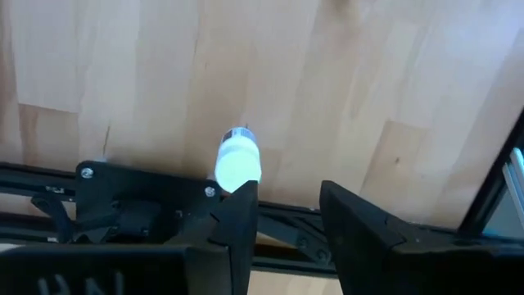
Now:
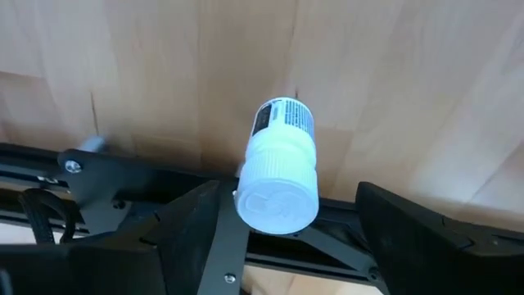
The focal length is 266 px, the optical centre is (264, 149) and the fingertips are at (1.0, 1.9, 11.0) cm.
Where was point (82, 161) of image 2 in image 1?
[94, 168]
